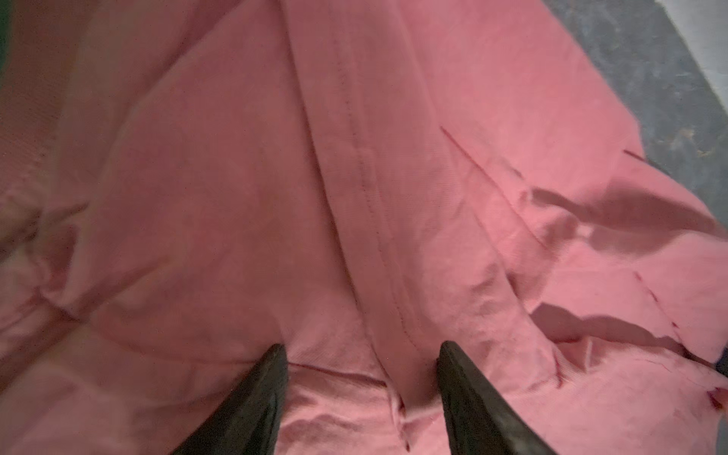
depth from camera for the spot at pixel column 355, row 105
9.5 centimeters

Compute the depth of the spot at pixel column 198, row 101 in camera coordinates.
8.4 centimeters

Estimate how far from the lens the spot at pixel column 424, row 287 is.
10.4 centimeters

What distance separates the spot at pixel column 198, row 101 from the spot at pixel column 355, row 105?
5.3 centimeters

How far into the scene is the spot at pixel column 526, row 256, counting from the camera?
12.5 centimeters

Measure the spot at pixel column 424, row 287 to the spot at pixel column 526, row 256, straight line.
6.0 centimeters

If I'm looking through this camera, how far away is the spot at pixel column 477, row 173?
11.8 centimeters

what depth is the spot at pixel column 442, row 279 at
10.5 centimeters

